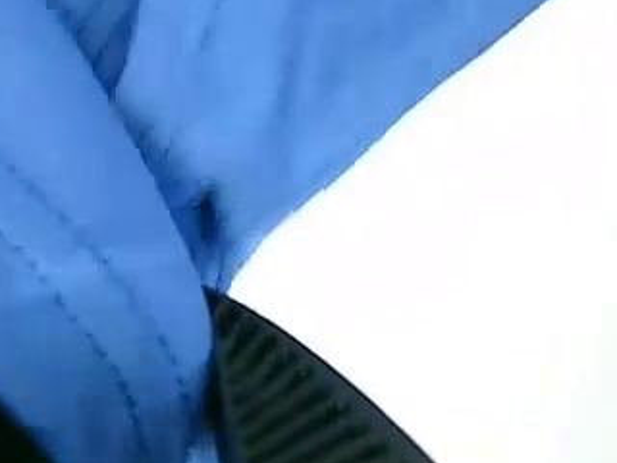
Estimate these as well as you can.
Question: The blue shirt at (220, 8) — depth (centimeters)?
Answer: 17.5cm.

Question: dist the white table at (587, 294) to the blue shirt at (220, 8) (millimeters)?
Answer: 125mm.

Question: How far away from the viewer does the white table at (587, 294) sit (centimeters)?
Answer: 24.1cm.

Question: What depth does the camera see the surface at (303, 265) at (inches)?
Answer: 9.0in.

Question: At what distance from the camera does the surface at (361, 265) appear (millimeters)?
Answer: 230mm.

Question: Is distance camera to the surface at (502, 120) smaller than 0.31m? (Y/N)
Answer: Y.

